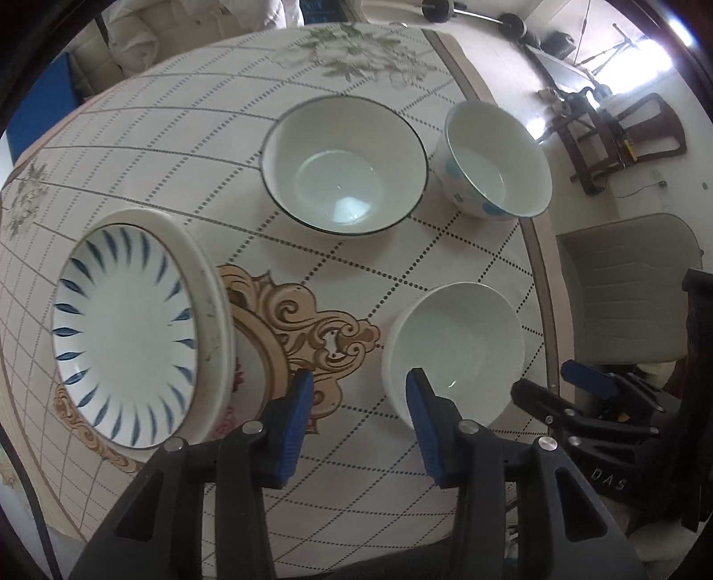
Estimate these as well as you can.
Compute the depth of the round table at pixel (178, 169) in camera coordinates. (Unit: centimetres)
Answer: Maybe 18.9 centimetres.
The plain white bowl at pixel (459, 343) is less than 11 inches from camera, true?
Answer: yep
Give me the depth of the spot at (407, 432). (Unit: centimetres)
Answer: The spot at (407, 432) sits about 22.2 centimetres away.
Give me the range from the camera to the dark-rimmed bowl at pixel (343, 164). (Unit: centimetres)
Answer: It's 21.6 centimetres away.
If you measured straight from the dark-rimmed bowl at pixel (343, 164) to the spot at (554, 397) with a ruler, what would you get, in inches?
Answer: Roughly 9.2 inches in a straight line.
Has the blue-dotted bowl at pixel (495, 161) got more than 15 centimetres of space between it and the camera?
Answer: yep
